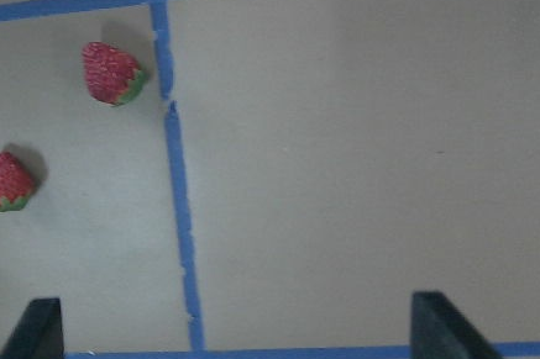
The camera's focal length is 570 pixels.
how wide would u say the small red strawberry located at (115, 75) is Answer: About 35 mm.
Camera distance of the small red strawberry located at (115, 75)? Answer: About 312 mm.
